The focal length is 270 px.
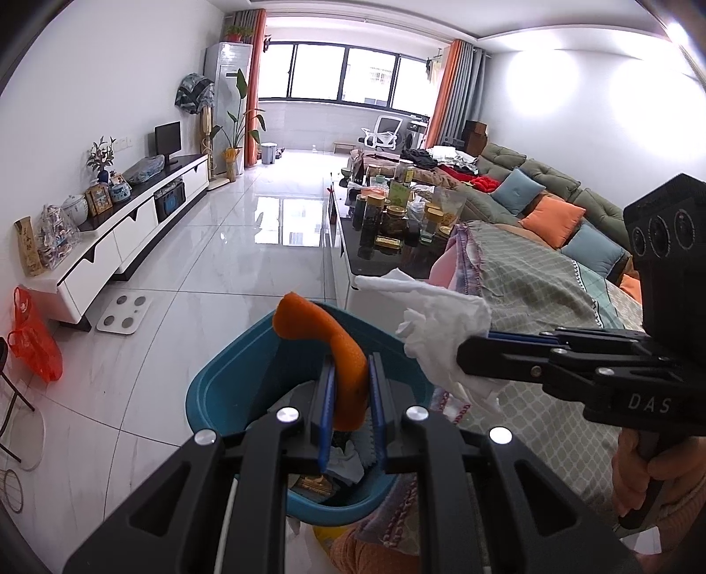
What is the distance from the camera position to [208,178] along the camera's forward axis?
7.549 feet

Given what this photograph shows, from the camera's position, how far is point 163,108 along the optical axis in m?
1.51

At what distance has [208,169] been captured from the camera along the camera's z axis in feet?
7.62

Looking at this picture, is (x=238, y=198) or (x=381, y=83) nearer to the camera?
(x=238, y=198)

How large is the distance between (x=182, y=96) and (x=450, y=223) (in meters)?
2.66

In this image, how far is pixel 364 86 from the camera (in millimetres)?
3724

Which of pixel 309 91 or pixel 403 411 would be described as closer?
pixel 403 411

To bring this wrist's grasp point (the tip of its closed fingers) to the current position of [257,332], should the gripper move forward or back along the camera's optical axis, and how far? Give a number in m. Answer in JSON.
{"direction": "forward", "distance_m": 0.131}

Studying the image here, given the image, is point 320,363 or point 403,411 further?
point 320,363

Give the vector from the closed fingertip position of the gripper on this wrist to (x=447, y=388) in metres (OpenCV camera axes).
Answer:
(0.049, 0.015, 0.001)

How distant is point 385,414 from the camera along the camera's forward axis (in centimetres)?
7.8

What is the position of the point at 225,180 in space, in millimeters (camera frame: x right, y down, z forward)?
(-1391, -1217, 2513)

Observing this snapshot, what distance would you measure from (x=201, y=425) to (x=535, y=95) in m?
3.49

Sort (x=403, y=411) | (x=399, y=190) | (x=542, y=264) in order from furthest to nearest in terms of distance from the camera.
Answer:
(x=399, y=190) → (x=542, y=264) → (x=403, y=411)

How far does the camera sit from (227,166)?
8.374 ft

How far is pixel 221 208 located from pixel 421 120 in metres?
3.77

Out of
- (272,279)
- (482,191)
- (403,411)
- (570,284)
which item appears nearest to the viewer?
(403,411)

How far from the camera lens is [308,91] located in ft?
12.07

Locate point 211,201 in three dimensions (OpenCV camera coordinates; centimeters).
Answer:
(-131.1, -84.4, 214.0)

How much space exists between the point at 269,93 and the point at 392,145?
93.98 inches

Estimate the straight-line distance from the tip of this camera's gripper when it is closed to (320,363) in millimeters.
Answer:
216

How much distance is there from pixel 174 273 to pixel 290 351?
1.37 m

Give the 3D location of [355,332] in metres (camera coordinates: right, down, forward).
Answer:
(0.002, 0.042, 0.295)

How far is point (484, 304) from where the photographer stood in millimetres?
121

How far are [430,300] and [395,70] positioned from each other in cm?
518.9

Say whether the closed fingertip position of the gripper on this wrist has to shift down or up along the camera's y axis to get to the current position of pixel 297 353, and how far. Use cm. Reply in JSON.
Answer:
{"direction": "down", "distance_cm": 3.8}

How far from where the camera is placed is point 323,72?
11.442ft
